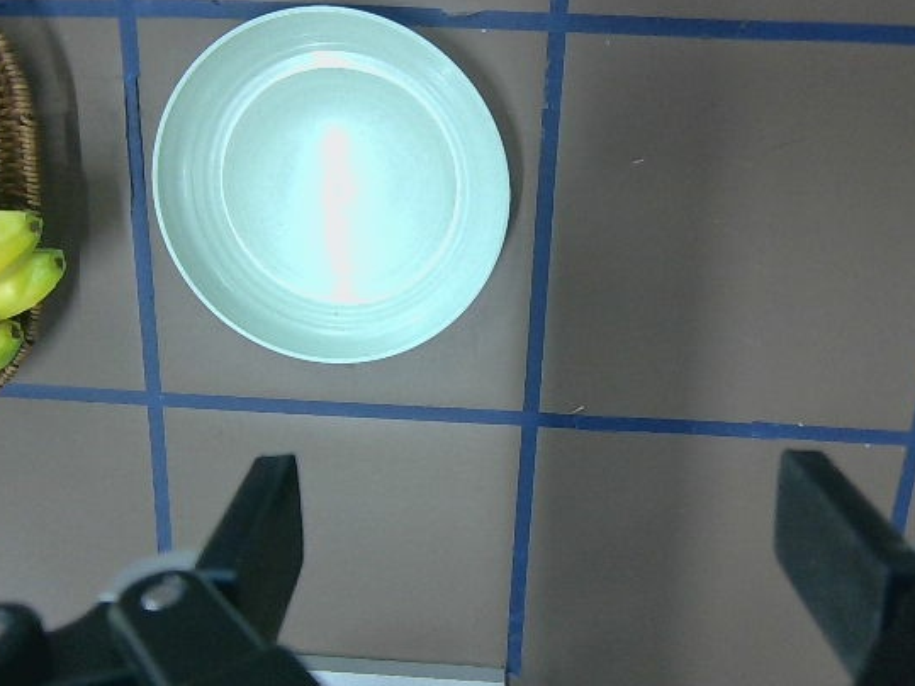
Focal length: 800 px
> Would a 200 millimetres advance of the TCP along its approach vector fall short of the pale green plate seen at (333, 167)?
yes
> In image space from the wrist cam, does the gripper go up or down toward the pale green plate?
up
> which way to nudge the arm for the pale green plate, left or right
left
